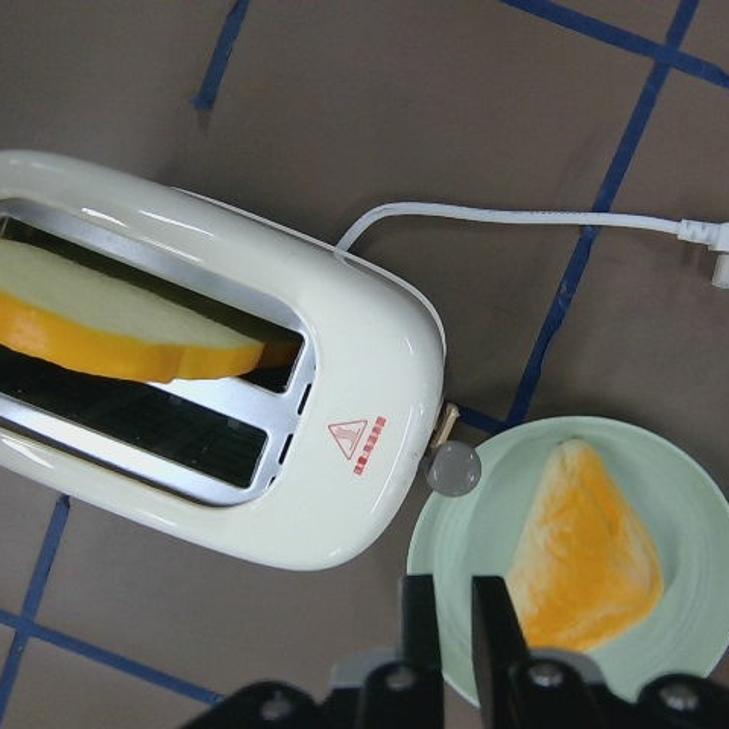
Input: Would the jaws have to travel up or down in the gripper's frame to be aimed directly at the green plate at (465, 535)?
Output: Down
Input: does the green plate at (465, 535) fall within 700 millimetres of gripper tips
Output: Yes
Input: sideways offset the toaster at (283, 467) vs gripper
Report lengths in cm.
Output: 5.8 centimetres to the left
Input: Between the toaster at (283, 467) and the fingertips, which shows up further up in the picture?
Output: The toaster at (283, 467)
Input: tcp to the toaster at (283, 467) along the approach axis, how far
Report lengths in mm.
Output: Approximately 120 millimetres
